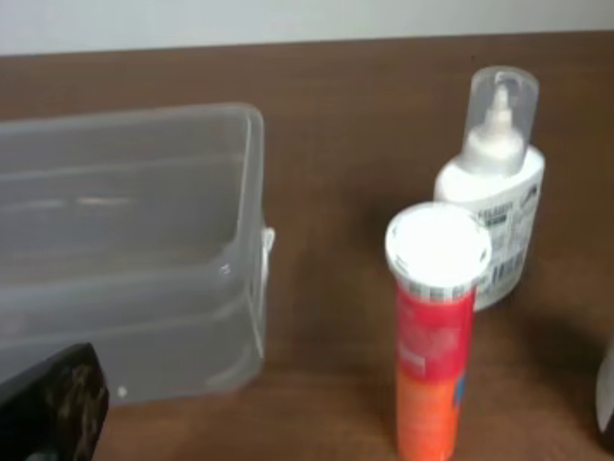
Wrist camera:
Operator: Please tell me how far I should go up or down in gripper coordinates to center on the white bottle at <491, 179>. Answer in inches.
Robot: down by 1.8 in
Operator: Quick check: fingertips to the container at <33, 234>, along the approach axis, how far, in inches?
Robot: about 9.2 in
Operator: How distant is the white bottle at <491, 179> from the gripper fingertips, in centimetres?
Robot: about 18.7 cm
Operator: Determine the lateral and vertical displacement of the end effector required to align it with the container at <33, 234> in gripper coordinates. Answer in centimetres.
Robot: left by 21.8 cm; down by 11.4 cm
